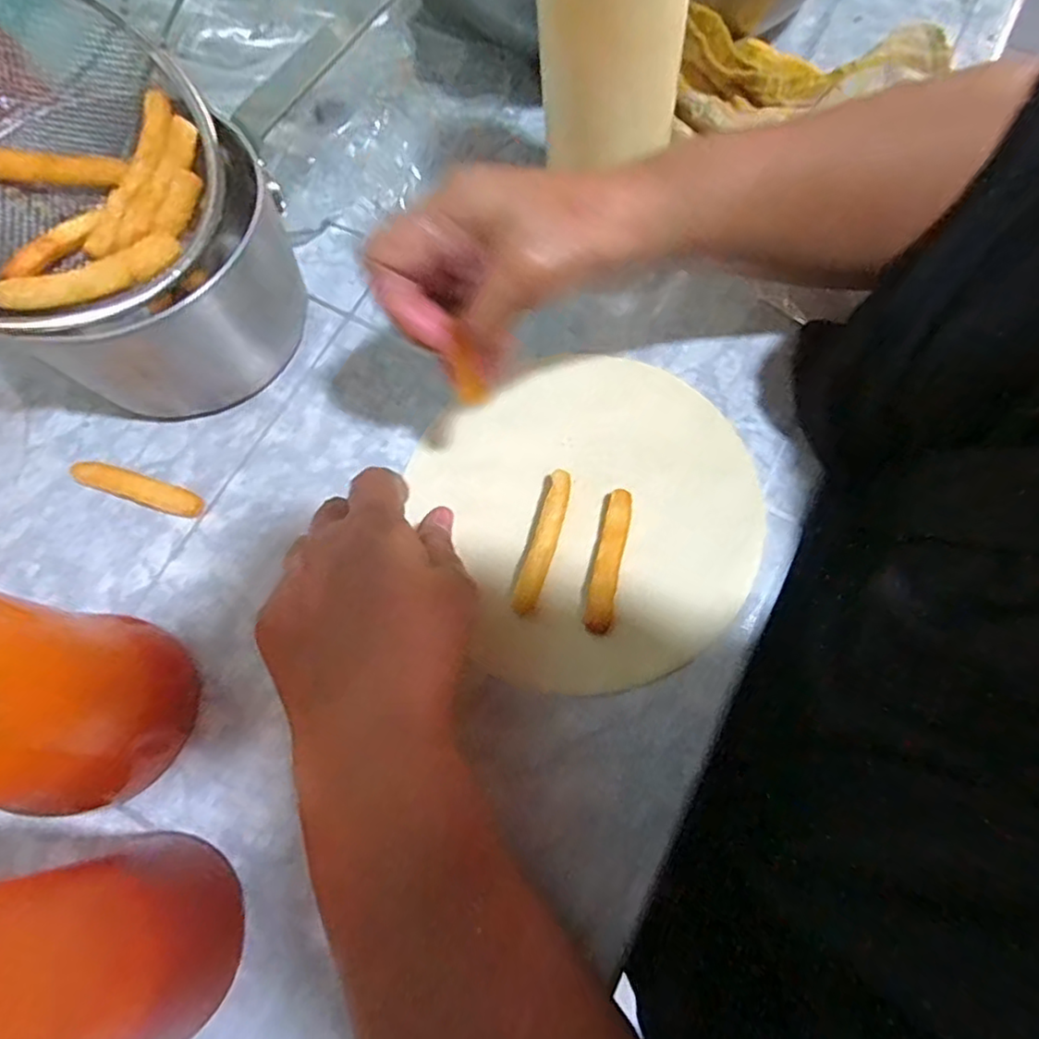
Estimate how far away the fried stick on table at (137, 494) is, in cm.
34.7
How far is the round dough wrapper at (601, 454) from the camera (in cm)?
34.6
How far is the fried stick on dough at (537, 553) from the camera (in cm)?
33.2
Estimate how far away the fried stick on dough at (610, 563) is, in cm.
33.0
